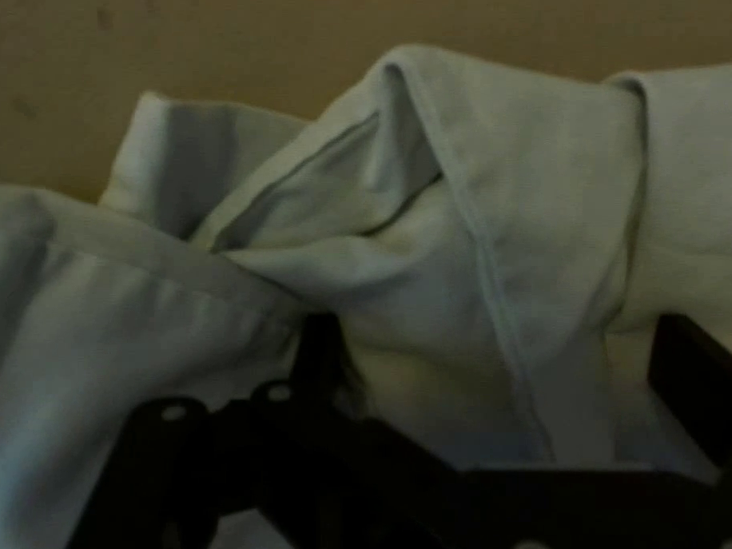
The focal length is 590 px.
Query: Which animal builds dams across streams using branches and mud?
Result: The beaver
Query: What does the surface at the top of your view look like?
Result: It is a plain, flat brownish-tan surface.
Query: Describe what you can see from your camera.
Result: A crumpled, pale piece of fabric with folds and stitched seams fills most of the dim view. Behind it is a plain brownish surface. Dark gripper parts reach in from the bottom and the right edge.
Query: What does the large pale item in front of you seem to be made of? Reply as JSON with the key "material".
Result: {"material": "fabric"}
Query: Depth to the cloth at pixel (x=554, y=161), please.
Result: 138mm
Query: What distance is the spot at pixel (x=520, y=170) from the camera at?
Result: 135mm
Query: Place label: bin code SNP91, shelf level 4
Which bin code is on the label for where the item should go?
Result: SNP91
